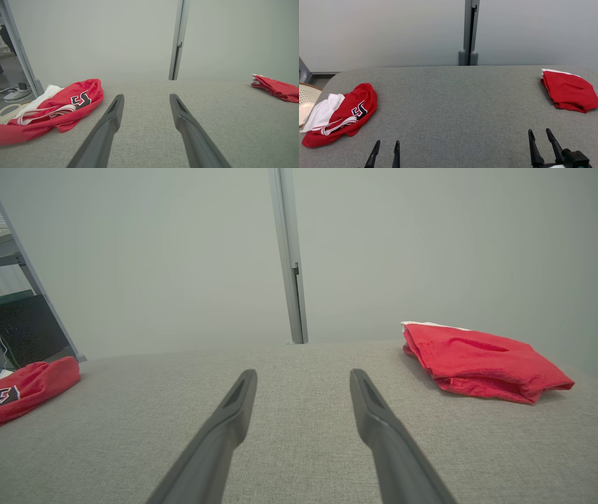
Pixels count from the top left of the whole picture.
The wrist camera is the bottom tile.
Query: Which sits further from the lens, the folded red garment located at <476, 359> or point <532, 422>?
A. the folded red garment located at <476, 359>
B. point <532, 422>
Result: A.
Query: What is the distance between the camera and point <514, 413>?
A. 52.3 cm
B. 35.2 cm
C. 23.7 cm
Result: C.
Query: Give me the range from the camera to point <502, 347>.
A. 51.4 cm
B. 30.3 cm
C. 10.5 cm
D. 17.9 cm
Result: B.
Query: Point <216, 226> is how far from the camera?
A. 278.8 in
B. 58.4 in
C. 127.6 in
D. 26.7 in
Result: D.
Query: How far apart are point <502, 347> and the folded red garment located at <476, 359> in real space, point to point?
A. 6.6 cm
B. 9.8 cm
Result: A.
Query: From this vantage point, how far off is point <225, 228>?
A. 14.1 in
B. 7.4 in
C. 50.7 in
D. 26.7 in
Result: D.
